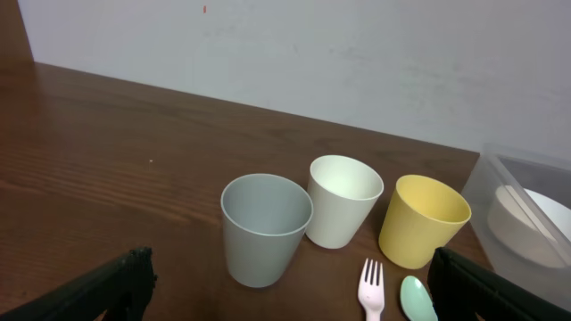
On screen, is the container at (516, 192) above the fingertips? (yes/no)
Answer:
Yes.
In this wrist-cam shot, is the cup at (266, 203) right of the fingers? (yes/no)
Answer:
No.
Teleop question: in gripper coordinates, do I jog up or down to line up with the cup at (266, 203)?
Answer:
down
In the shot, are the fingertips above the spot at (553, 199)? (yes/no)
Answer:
No.
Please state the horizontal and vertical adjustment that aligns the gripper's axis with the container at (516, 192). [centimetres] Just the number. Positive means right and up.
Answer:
25.6, -10.0
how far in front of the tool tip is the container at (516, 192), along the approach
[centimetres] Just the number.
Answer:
20.3
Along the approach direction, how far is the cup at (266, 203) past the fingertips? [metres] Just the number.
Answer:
0.169
